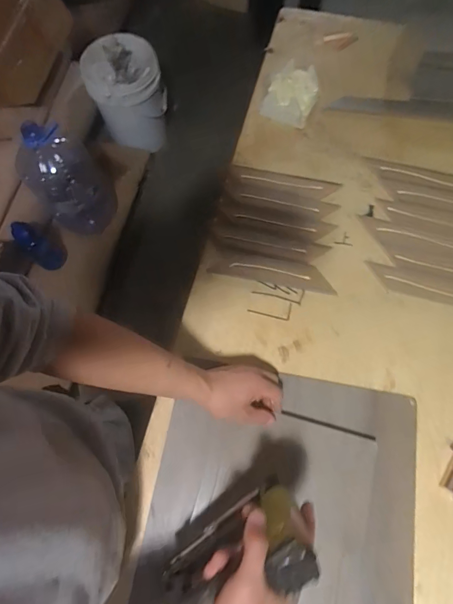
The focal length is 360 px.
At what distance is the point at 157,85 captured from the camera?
1.475 m

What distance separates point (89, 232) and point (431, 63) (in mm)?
1323

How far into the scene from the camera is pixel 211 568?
0.359 metres

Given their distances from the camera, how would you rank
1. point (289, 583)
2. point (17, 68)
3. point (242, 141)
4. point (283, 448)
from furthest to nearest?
point (17, 68) → point (242, 141) → point (283, 448) → point (289, 583)

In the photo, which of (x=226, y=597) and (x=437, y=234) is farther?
(x=437, y=234)

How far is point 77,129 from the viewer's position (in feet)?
5.679

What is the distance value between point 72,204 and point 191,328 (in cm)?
91.3

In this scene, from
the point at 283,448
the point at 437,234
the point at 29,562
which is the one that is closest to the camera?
the point at 29,562

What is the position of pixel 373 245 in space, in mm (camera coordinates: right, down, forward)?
(267, -103, 657)

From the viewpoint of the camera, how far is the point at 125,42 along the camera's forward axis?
143.9 centimetres

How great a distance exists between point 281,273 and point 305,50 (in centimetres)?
56.3

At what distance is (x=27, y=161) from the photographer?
3.833 ft

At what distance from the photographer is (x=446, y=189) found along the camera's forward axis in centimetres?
68.4

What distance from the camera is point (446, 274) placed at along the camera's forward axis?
2.081 ft

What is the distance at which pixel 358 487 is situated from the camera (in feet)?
1.690

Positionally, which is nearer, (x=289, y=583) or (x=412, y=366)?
(x=289, y=583)

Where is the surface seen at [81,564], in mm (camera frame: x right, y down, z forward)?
(-141, 256, 351)

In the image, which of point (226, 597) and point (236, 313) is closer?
point (226, 597)

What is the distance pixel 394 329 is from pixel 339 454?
22.8cm

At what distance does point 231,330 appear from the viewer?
0.610 meters

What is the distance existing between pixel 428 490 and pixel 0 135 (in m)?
1.641

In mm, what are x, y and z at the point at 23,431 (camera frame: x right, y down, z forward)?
(-178, 113, 316)

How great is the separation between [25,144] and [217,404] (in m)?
1.071
